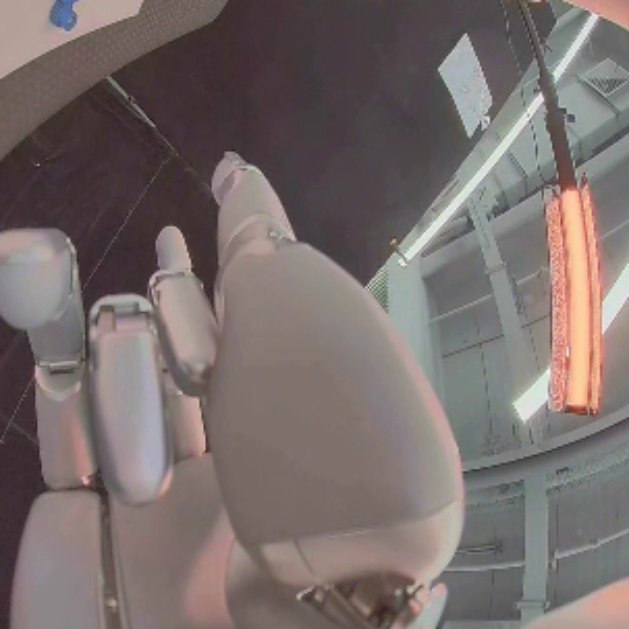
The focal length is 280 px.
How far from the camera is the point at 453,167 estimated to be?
1.114 meters

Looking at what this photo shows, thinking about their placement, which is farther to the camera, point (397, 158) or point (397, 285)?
point (397, 285)

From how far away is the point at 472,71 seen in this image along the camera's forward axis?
3.087 ft

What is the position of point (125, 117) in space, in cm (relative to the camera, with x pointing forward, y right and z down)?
(66.0, -58.9, -50.9)

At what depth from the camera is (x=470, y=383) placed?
105.98 inches

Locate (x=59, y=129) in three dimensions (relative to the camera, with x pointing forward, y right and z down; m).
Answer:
(0.480, -0.692, -0.408)

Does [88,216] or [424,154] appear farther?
[424,154]

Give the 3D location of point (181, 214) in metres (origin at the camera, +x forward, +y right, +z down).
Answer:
(0.843, -0.444, -0.270)

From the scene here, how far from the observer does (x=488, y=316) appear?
2.677 metres

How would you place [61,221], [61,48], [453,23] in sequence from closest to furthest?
[61,48] < [61,221] < [453,23]

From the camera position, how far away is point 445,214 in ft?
7.811

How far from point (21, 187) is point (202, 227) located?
0.602m

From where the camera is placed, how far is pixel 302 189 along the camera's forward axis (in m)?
1.045

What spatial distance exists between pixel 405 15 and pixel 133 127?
1.045 metres

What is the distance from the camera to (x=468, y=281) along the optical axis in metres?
2.818

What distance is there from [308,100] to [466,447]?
2810 mm

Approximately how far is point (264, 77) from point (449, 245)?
2607 mm

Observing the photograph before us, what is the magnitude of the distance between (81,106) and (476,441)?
3.375 m

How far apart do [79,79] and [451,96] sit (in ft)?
4.141

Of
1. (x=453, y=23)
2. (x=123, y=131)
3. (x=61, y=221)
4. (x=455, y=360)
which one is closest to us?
(x=61, y=221)

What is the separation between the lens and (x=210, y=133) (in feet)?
2.820

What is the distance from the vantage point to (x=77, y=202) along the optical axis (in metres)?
0.555
